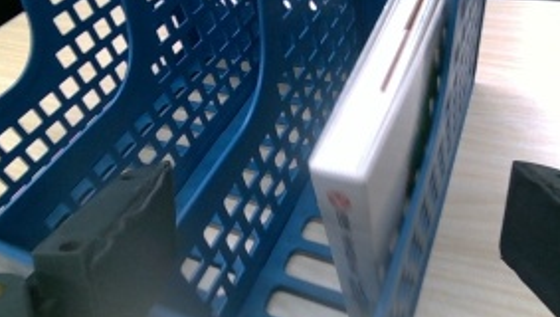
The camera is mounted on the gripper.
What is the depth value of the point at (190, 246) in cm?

18

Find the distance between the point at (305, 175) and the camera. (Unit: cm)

27

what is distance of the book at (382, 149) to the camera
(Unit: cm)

12

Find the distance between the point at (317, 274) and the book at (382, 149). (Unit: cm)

14

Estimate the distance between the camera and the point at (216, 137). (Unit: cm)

33

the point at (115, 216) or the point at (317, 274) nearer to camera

point at (115, 216)

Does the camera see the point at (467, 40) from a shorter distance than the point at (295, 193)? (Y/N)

Y

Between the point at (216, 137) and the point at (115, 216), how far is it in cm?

25

